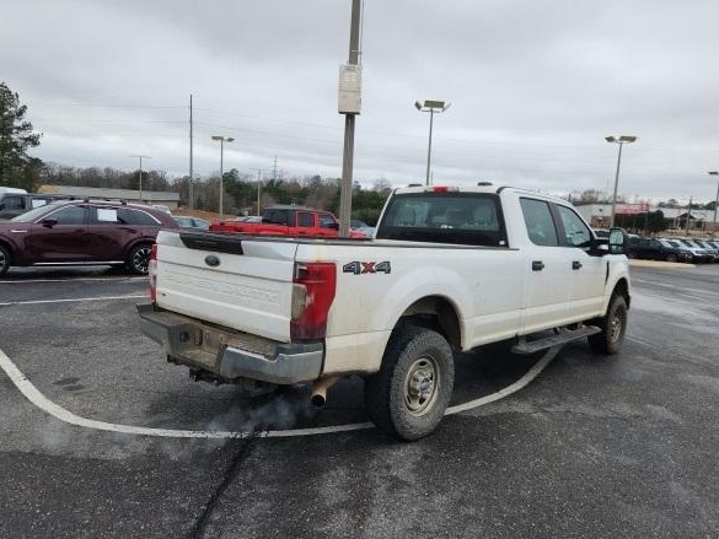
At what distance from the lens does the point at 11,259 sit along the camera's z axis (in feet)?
35.8

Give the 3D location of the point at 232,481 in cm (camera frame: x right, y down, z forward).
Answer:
(-77, 130, 333)

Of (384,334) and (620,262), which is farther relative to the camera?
(620,262)

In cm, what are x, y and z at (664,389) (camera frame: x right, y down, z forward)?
(316, 125, 559)

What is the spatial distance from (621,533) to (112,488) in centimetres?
290

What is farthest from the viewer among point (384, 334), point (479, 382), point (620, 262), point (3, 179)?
point (3, 179)

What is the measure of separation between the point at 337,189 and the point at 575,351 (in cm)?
7283

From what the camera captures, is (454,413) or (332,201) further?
(332,201)

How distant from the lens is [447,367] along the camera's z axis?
413cm

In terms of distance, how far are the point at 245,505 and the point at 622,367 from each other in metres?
5.05

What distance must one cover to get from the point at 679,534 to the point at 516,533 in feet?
2.98

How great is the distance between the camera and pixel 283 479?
3.39m

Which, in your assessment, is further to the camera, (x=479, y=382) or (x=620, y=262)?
(x=620, y=262)

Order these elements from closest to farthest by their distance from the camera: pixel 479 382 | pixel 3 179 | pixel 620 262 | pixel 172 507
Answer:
pixel 172 507 → pixel 479 382 → pixel 620 262 → pixel 3 179

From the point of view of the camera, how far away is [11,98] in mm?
59442

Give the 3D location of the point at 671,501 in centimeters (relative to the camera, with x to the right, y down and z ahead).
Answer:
(191, 142, 330)

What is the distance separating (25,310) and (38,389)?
12.6ft

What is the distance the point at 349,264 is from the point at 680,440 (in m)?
3.08

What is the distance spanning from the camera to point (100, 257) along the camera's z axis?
11.9 metres

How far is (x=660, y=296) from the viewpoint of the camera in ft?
47.0

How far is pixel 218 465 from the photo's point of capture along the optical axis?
3532 mm

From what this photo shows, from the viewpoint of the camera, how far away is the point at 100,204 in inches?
469

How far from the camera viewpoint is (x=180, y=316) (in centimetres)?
420
